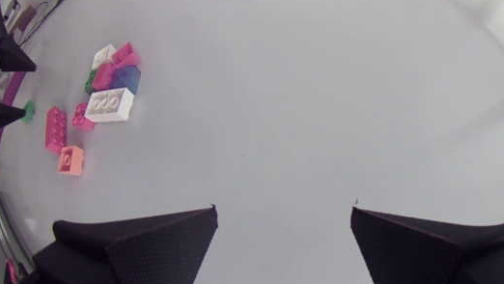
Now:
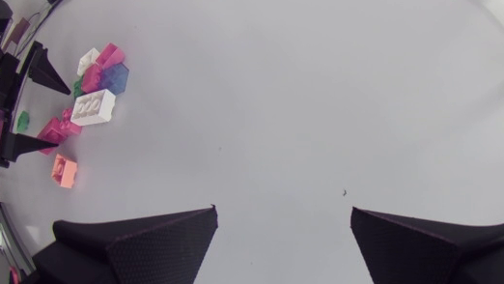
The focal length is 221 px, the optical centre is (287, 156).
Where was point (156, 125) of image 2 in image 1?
[178, 128]
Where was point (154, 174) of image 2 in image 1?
[174, 176]
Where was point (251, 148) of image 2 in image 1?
[273, 156]
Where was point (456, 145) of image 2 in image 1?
[454, 161]
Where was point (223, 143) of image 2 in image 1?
[246, 150]
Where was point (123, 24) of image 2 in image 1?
[140, 23]
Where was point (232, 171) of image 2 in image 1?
[254, 177]
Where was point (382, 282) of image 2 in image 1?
on the gripper
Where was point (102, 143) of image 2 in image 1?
[118, 141]
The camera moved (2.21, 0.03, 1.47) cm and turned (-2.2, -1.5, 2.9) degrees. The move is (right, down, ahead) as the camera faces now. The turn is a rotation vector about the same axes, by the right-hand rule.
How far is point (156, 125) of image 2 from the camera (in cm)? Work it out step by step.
In image 1: (178, 128)
Lens distortion: too large to triangulate
Depth by eye ~ 18.1 cm
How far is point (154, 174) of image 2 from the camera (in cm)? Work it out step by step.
In image 1: (174, 176)
Lens distortion: too large to triangulate
Depth by eye ~ 17.1 cm
